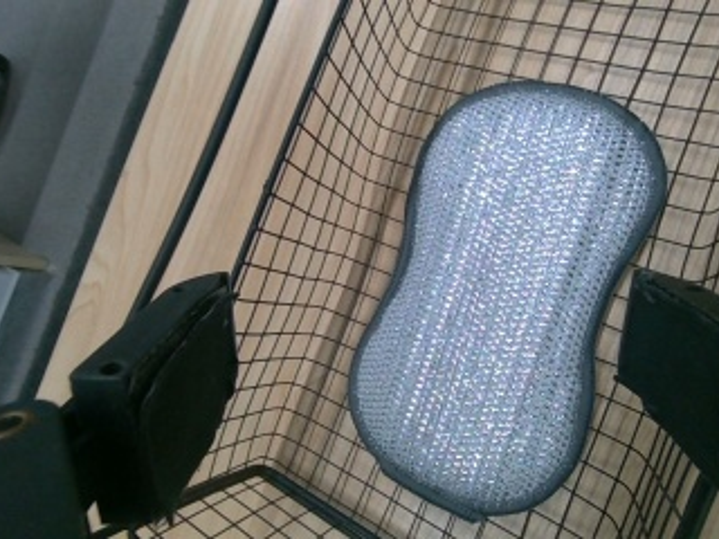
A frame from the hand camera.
Of the pair the spot at pixel <376, 331> and the spot at pixel <542, 362>, the one farther out is the spot at pixel <376, 331>.
Of the pair the spot at pixel <636, 64> and the spot at pixel <281, 153>, the one farther out is the spot at pixel <636, 64>.
Of the pair the spot at pixel <515, 430> and the spot at pixel <326, 353>, the one farther out is the spot at pixel <326, 353>.
The camera is separated from the spot at pixel <425, 349> by 195 millimetres.
distance from the spot at pixel <326, 353> to the spot at pixel <425, 349> is roughly 59 millimetres
